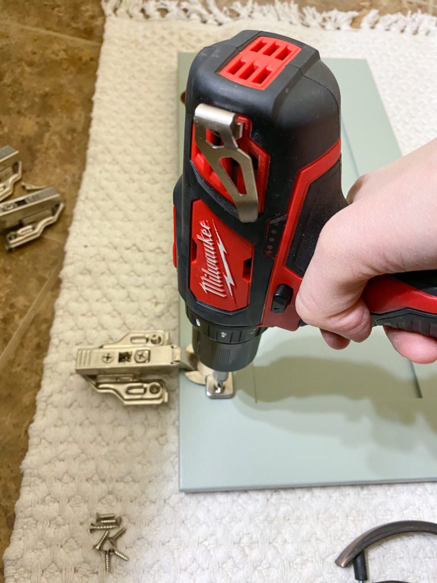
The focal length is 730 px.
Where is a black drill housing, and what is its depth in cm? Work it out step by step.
Position in the image: (290, 149)
Opposite edges: (222, 368), (285, 37)
Size in the image = sqrt((285 - 222)^2 + (368 - 37)^2) = 337 px
Actual size: about 15.5 cm
Depth = focal length * actual size / size in the image = 730 * 15.5 / 337 = 33.6 cm
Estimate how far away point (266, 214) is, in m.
0.35
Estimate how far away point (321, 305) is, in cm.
36.7
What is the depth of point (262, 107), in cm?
31.5
